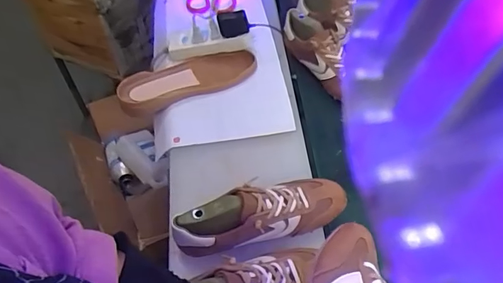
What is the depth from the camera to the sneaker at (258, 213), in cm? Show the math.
Edges: (172, 233), (345, 194)
True span parallel to the image plane ~ 26.3 cm
Span in pixels = sqrt((345 - 172)**2 + (233 - 194)**2) = 177 px
Focal length ~ 440 px
Depth = focal length * true span / span in pixels = 440 * 26.3 / 177 = 65.4 cm
